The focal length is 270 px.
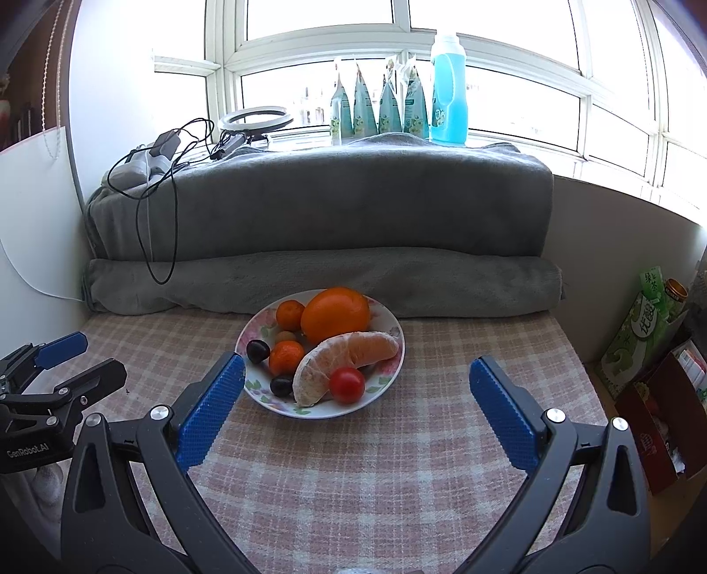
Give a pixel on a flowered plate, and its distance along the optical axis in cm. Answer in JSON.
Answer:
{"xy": [389, 318], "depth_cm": 29.8}

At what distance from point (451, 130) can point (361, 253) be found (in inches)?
16.09

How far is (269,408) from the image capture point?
0.205 m

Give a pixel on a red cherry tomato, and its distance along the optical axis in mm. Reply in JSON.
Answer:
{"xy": [347, 385], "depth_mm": 211}

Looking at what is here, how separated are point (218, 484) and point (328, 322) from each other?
7.64 inches

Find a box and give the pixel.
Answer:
(650, 326)

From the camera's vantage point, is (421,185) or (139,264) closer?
(421,185)

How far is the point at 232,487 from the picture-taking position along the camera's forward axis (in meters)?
0.164

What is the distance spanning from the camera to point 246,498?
0.513 feet

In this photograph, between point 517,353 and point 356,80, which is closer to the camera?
point 517,353

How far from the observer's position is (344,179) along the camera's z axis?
0.304 metres

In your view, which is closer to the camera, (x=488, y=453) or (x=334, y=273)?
(x=488, y=453)

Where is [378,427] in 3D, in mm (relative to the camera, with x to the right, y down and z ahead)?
(21, 136, 221)

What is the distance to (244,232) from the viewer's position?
0.347 meters

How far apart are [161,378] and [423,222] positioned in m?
0.384

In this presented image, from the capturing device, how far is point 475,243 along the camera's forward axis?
33.2cm

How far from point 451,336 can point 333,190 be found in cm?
22.5

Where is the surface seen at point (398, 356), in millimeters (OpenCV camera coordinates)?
(42, 75, 253)

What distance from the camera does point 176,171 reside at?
33.4cm

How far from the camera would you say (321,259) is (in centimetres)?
34.1
